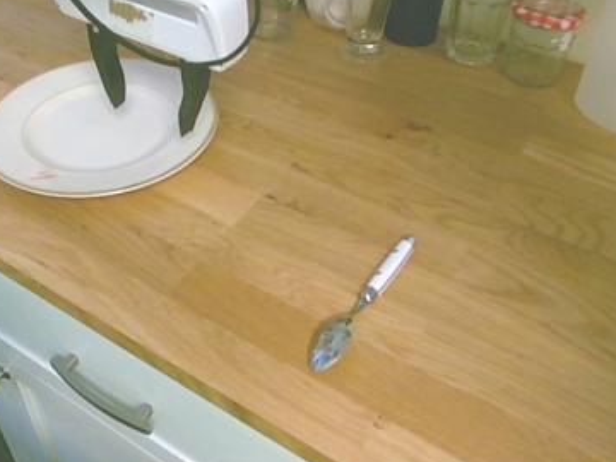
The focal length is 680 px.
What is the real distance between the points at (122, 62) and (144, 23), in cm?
9.1
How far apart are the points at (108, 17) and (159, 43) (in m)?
0.058
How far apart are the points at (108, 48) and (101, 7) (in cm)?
4.9
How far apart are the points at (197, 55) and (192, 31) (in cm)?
2.2
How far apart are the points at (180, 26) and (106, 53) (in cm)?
11.6
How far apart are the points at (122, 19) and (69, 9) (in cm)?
6.7
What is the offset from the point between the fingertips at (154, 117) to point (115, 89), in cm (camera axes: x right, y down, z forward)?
-3.9, -2.7, -0.5
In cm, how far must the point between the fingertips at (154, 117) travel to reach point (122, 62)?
6.3
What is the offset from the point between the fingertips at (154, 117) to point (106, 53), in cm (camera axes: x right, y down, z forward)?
-4.2, -5.9, -3.0
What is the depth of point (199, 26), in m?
0.559
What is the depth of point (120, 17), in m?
0.606
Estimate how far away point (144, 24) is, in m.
0.593
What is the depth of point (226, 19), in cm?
54.6
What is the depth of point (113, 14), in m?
0.608
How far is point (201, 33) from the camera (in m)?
0.562
